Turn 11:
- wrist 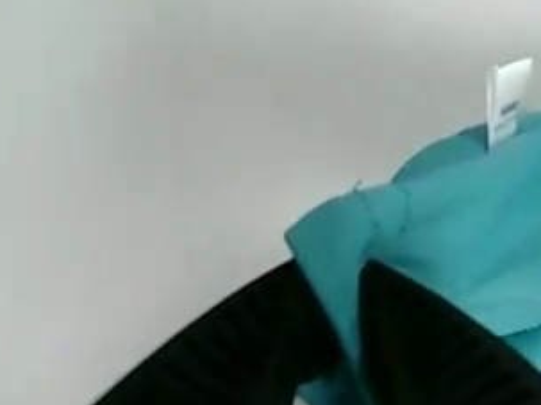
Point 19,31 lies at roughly 0.35 m from the camera.
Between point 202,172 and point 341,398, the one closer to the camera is point 341,398.
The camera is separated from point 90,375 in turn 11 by 0.33 m.
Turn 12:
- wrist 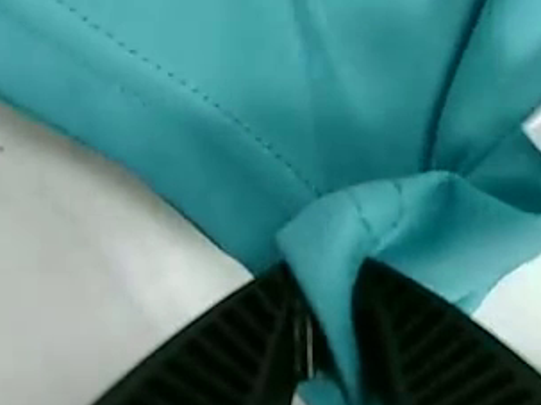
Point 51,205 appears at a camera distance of 0.18 m.
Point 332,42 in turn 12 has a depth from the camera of 0.15 m.
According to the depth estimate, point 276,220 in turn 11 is 0.30 m from the camera.
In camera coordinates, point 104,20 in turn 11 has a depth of 0.33 m.
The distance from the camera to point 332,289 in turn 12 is 0.13 m.
